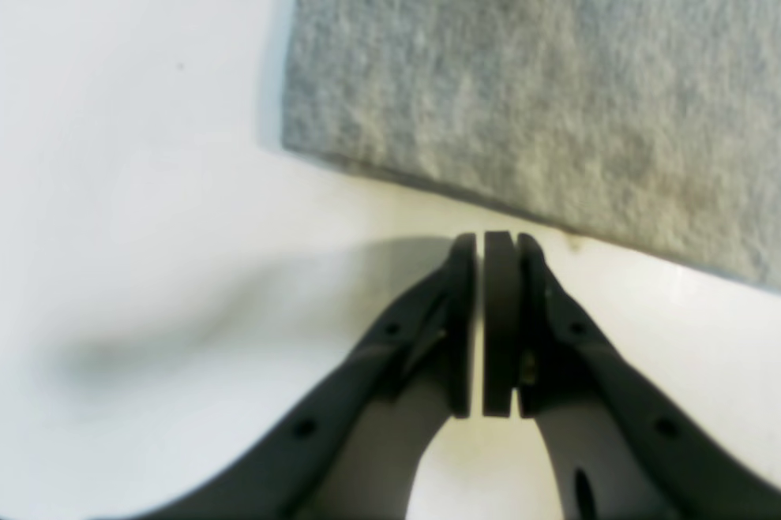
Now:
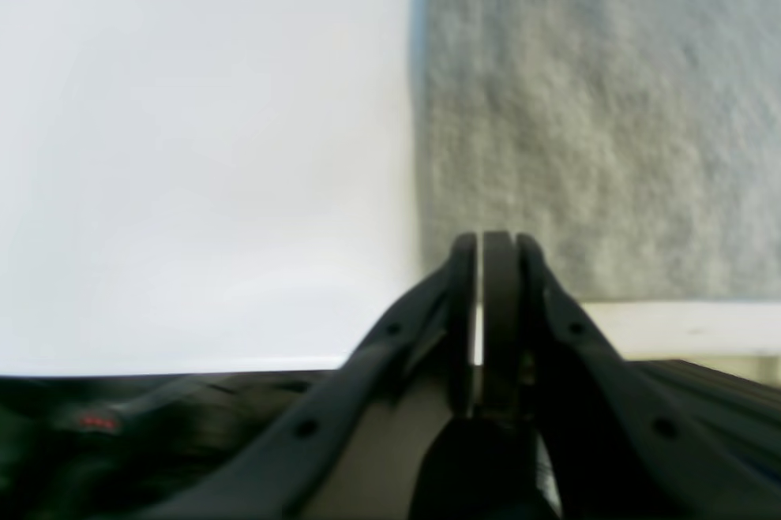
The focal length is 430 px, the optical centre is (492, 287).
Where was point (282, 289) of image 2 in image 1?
[230, 421]
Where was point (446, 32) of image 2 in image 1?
[517, 128]
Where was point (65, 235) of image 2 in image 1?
out of view
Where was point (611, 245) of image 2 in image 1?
hidden
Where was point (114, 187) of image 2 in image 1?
[12, 240]
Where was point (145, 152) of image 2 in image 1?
[73, 199]
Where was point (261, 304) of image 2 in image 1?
[195, 438]
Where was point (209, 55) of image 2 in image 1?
[203, 87]
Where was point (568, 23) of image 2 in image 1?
[654, 147]
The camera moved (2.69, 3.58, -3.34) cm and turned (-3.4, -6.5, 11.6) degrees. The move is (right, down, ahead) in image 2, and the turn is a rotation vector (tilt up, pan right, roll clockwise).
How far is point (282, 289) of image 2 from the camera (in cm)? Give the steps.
Match in image 1: (230, 421)
Lens distortion: small
Without the rotation = (230, 421) rotated by (3.4, 6.5, -11.6) degrees = (323, 428)
Shift in y = 428 - 289 = 139 px
Pixels from centre = 428 - 287 = 141 px
Depth = (focal length * move down - pixels from centre * move ahead) / shift = (430 * 3.58 - 141 * (-3.34)) / 139 = (1539.4 - (-470.94)) / 139 = 2010.34 / 139 = 14.5 cm
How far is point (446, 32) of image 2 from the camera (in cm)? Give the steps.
Match in image 1: (517, 128)
Lens distortion: small
Without the rotation = (517, 128) rotated by (3.4, 6.5, -11.6) degrees = (531, 90)
Shift in x = 531 - 446 = 85 px
Pixels from centre = 531 - 492 = 39 px
Depth = (focal length * move right - pixels from centre * move ahead) / shift = (430 * 2.69 - 39 * (-3.34)) / 85 = (1156.7 - (-130.26)) / 85 = 1286.96 / 85 = 15.1 cm
